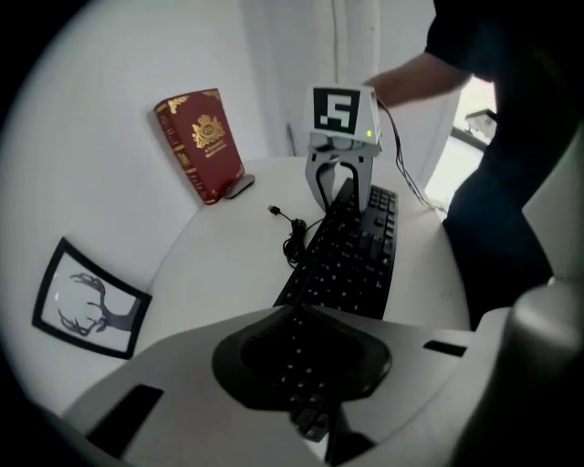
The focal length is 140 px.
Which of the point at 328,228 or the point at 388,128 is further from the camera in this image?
the point at 388,128

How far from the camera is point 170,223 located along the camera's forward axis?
265mm

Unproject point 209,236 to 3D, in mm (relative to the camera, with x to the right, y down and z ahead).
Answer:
(-183, 1, 273)

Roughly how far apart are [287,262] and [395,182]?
349 mm

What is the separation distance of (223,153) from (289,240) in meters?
0.323

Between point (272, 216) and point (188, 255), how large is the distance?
0.200 meters

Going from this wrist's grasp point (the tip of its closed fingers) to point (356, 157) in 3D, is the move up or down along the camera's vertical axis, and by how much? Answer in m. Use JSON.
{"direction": "up", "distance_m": 0.162}

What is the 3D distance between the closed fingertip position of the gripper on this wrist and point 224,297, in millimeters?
146

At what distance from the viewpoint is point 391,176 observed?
0.325 m

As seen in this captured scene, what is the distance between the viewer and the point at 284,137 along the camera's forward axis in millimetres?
813

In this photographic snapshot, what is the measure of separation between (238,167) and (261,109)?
390mm

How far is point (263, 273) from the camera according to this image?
20.8cm

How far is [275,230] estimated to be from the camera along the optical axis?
25.6 cm

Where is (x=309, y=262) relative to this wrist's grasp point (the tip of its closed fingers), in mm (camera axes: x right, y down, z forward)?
(15, -18, 78)

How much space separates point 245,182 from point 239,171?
9.5 centimetres

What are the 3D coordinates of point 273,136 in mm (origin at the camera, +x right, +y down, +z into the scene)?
(-114, -568, 677)

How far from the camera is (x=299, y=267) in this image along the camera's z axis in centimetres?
18.4

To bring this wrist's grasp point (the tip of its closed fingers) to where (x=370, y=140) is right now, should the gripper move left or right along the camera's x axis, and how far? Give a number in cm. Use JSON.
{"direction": "right", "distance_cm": 8.1}

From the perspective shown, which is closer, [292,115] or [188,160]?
[188,160]

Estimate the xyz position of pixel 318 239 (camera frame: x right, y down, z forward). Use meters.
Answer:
(0.039, 0.005, 0.208)

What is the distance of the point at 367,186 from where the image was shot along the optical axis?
0.586ft

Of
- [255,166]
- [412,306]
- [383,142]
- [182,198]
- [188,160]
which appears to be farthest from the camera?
[383,142]

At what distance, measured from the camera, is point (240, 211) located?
0.307 metres

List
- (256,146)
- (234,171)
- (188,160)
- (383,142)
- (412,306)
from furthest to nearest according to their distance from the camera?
(383,142) > (256,146) > (234,171) > (188,160) > (412,306)

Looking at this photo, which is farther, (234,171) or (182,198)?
(234,171)

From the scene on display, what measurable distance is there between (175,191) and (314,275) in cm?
36.1

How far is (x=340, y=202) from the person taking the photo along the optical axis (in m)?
0.253
